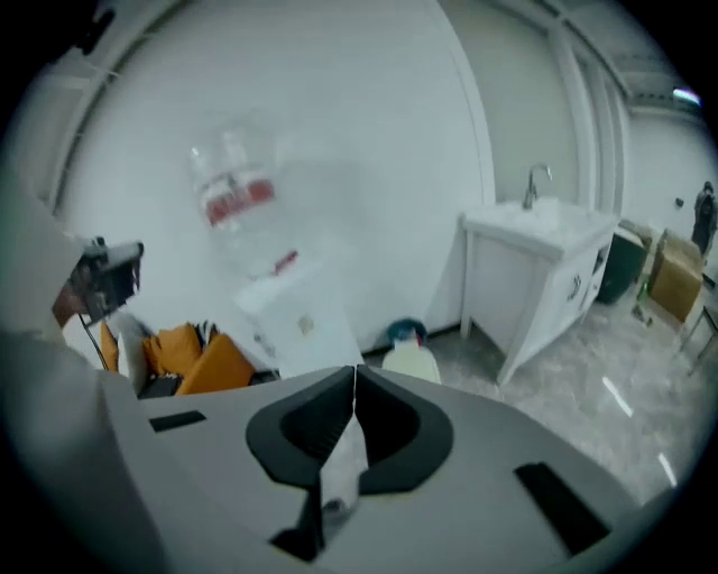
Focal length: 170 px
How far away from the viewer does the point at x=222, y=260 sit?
It's 75.4 centimeters away.
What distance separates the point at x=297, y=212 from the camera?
The depth is 69.8 centimeters.
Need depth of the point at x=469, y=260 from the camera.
I'd estimate 86.3 centimeters.
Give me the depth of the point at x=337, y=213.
I'd estimate 72.7 centimeters.
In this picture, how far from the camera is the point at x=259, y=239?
Somewhere near 42.3 centimeters.
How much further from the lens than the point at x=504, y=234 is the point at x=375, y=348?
51.6 centimeters more distance.
